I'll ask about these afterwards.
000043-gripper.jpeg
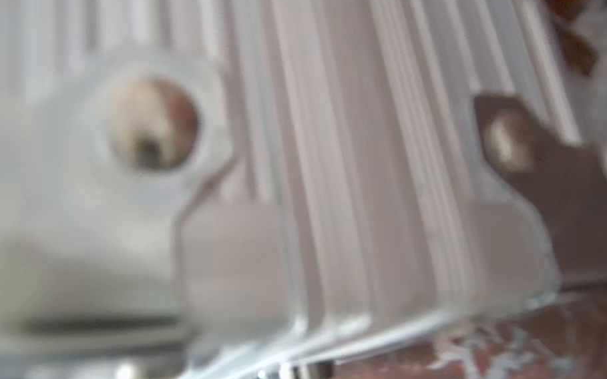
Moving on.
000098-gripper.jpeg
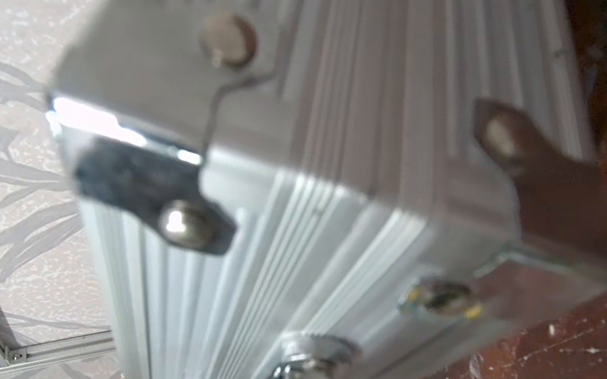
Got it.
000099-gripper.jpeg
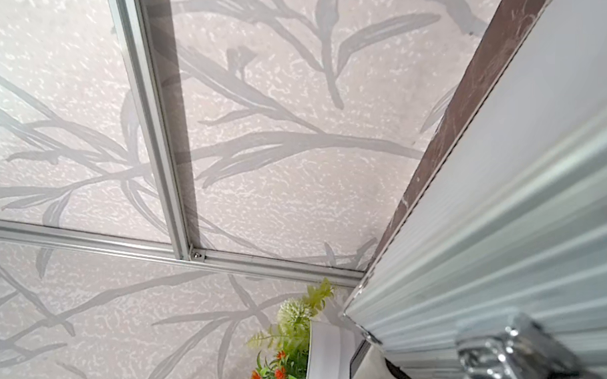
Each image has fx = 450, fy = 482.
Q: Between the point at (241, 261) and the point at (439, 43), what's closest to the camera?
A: The point at (439, 43).
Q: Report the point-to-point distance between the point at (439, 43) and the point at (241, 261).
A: 61.2 cm.
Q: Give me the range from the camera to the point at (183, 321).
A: 92.0 cm.
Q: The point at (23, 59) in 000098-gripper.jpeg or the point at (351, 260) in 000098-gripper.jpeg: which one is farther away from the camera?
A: The point at (23, 59) in 000098-gripper.jpeg.
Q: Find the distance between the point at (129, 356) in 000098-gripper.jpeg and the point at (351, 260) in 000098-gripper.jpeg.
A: 6.4 cm.
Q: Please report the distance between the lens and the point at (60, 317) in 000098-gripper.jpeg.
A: 84.0 cm.
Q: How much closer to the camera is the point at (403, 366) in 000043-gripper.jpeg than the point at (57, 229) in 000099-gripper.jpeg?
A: 83.8 cm.
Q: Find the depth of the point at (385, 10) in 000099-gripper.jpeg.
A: 52.5 cm.
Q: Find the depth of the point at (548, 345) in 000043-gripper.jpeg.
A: 9.4 cm.
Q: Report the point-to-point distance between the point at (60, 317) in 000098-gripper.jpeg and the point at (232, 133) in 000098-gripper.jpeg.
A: 94.0 cm.
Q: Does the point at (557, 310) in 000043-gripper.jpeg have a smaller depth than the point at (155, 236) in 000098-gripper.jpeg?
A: No.
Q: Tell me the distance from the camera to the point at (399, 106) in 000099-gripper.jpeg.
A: 62.7 cm.
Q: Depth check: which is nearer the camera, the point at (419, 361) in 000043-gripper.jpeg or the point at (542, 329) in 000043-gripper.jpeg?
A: The point at (542, 329) in 000043-gripper.jpeg.
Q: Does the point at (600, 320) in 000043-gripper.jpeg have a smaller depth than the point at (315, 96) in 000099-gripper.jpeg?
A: Yes.
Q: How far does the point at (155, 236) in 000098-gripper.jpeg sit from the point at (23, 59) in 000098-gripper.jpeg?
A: 54.4 cm.
